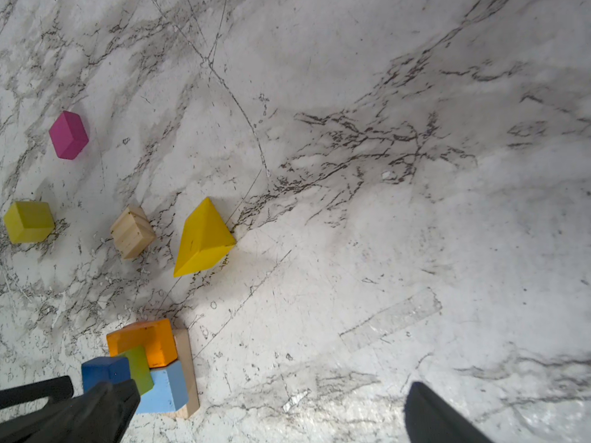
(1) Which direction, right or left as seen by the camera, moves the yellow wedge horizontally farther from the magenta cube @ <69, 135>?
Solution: Right.
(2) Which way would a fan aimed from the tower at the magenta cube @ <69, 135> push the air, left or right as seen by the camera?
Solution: Left.
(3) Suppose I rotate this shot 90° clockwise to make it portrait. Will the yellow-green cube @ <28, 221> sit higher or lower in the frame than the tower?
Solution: Higher.
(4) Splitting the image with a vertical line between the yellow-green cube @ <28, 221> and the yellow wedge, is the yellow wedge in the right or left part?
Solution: Right.
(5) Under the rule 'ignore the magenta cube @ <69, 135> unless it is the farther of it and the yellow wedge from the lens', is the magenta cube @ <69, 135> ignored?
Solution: No.
